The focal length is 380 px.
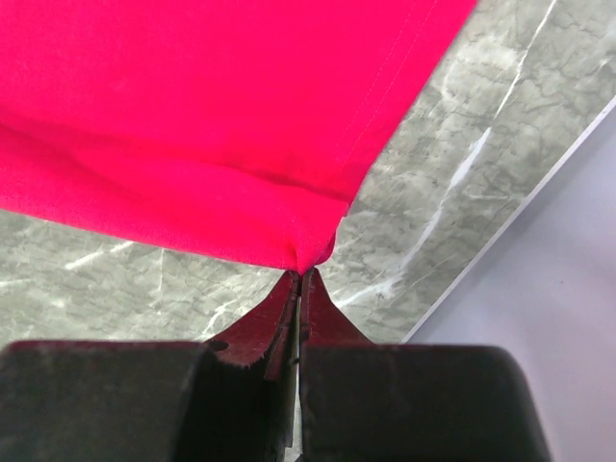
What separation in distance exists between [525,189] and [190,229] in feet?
0.53

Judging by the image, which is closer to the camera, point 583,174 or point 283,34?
point 283,34

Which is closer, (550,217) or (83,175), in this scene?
(83,175)

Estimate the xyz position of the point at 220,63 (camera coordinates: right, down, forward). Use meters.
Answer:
(-0.039, -0.068, 0.155)

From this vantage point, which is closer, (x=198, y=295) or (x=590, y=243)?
(x=590, y=243)

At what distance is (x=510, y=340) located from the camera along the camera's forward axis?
0.20 meters

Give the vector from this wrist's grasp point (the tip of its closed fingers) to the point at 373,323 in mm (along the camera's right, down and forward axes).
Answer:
(40, 38, 76)

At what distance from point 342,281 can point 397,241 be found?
38 mm

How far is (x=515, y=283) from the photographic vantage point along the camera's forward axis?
0.667 feet

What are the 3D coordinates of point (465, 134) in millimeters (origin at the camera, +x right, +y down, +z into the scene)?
(70, -44, 176)

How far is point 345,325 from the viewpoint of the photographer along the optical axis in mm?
90

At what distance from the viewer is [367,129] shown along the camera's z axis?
16.9 cm

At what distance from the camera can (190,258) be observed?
20.2 centimetres

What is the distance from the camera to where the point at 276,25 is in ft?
0.49

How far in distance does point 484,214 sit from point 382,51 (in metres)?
0.10

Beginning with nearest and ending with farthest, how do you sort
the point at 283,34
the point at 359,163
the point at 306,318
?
the point at 306,318 → the point at 283,34 → the point at 359,163

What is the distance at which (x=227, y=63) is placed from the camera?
0.508ft

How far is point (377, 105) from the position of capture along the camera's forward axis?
16.5cm

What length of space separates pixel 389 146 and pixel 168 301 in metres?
0.15

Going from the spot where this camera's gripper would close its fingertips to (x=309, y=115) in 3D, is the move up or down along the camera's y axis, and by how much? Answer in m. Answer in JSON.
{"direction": "up", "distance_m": 0.068}

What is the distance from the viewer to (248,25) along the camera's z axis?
0.15 m

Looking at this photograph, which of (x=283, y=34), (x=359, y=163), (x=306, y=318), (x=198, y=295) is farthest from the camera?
(x=198, y=295)

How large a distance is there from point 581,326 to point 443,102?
0.12m

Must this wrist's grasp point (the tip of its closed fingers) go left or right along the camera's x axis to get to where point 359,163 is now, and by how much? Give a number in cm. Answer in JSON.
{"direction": "right", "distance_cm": 2.6}

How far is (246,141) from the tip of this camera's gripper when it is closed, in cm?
6.6

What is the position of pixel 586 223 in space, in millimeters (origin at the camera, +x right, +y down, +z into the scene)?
(134, -3, 186)

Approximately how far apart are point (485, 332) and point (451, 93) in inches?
5.09
